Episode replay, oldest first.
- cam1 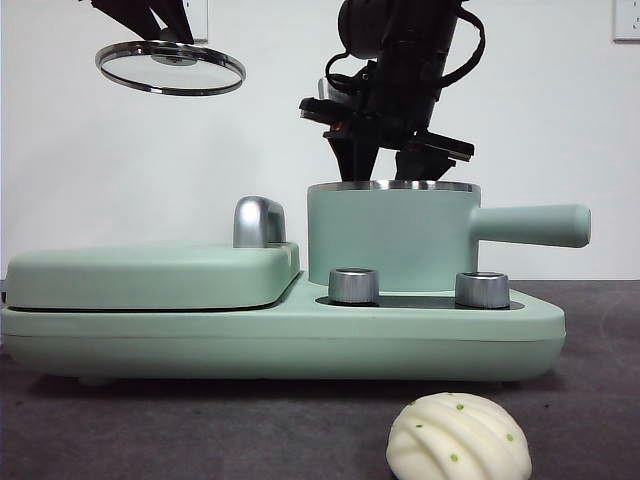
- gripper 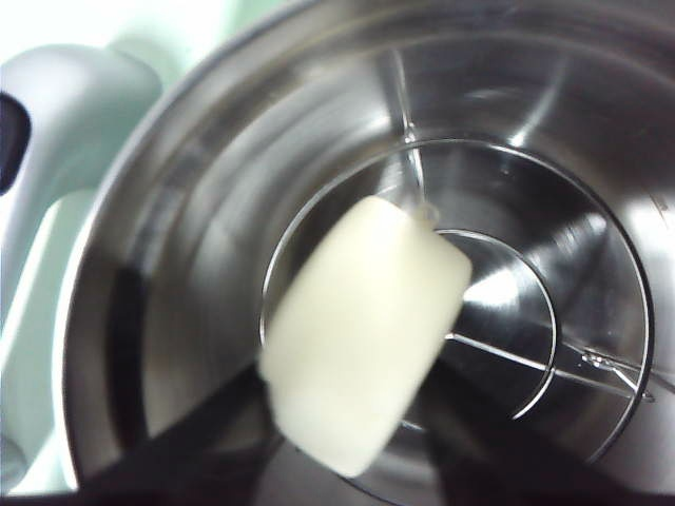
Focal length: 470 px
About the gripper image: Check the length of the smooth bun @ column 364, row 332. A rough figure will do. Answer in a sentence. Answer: I'd guess 70 mm.
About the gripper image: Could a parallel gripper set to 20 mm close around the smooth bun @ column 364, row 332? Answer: no
